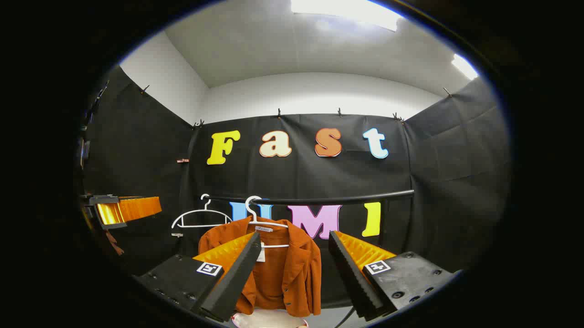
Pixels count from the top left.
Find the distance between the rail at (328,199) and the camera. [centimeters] 29.8 cm
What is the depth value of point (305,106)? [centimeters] 151.9 cm
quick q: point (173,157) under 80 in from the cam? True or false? true
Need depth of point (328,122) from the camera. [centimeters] 107.3 cm
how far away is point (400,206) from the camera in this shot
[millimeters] 824 mm
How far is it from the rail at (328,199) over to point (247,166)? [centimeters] 78.1 cm
